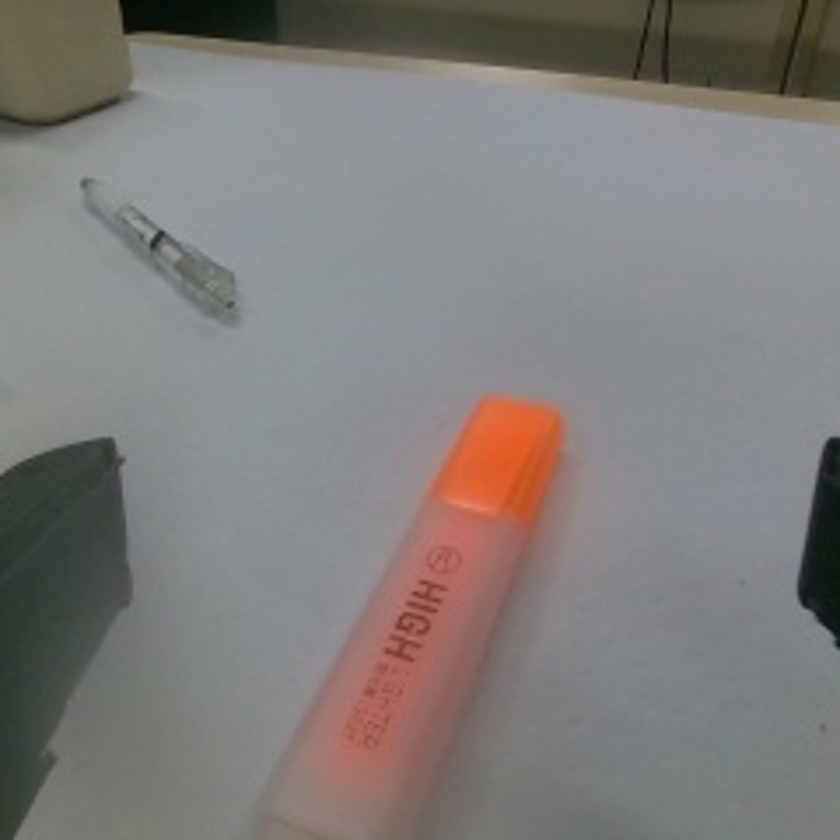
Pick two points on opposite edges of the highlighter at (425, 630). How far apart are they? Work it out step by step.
Physical size ≈ 2.3 cm
Endpoints: (368, 608), (479, 651)
Size in the image = sqrt((479 - 368)^2 + (651 - 608)^2) = 119 px
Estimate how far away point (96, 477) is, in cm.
8.3
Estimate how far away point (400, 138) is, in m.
0.376
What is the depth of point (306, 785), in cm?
12.4
